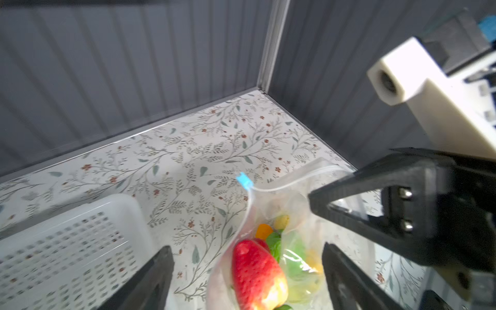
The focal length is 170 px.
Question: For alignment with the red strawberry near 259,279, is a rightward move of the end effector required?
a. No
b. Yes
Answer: b

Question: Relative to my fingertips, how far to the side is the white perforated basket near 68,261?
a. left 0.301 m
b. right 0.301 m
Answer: a

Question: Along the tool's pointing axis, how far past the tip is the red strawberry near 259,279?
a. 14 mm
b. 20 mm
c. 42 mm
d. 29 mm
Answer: c

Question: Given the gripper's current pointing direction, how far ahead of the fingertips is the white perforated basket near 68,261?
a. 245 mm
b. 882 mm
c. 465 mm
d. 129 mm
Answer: d

